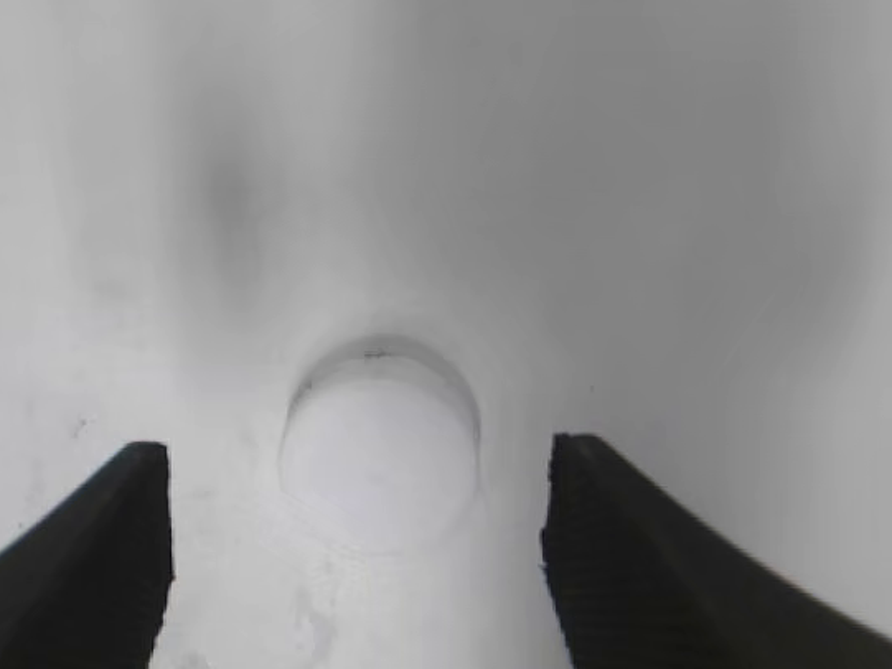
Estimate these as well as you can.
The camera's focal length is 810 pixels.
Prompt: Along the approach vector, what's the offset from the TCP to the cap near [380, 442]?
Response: Roughly 1.3 in.

